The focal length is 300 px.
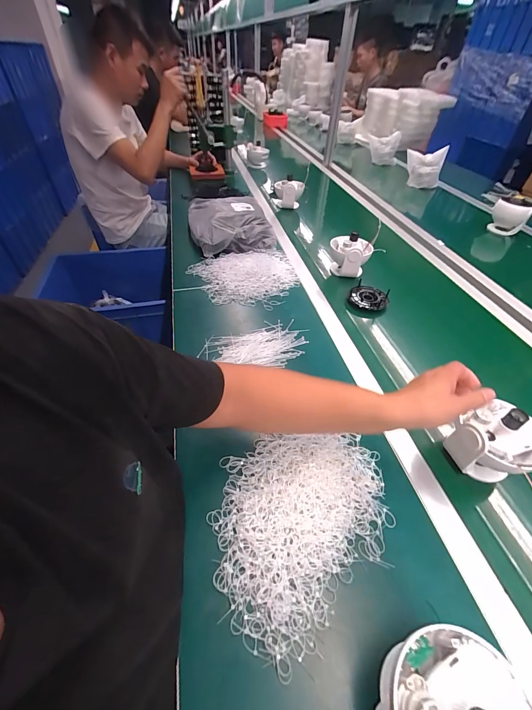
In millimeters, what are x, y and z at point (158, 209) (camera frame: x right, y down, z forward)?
(-481, -650, 1341)

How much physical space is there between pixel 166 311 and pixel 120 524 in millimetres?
833

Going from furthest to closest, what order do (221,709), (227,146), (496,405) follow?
(227,146) > (496,405) > (221,709)

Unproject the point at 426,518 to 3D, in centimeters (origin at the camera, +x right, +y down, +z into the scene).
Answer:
(21.6, 22.1, 40.4)

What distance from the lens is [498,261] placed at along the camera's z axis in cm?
119.2

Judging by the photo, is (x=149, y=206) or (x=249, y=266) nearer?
(x=249, y=266)

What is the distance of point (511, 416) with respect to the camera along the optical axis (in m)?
0.414

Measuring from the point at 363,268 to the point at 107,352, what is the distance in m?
0.766

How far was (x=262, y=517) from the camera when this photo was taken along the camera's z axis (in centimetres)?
39.0

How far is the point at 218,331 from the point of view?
2.191ft

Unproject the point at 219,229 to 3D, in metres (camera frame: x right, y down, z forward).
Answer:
(-0.136, -0.372, 0.887)

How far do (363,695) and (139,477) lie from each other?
1.022 feet

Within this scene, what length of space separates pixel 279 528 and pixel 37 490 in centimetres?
28.4

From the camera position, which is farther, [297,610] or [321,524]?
[321,524]

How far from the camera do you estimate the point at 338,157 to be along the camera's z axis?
2.080 meters

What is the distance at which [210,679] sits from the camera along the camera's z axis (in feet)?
0.996

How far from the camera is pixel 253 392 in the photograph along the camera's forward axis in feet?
1.259

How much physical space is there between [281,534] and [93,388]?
11.46 inches

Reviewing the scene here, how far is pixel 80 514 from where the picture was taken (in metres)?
0.213

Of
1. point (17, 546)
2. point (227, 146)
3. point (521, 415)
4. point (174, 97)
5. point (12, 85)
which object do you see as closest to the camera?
point (17, 546)

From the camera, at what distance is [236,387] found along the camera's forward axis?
1.265ft

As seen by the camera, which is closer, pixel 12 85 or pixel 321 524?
pixel 321 524

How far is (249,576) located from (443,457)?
0.350 meters
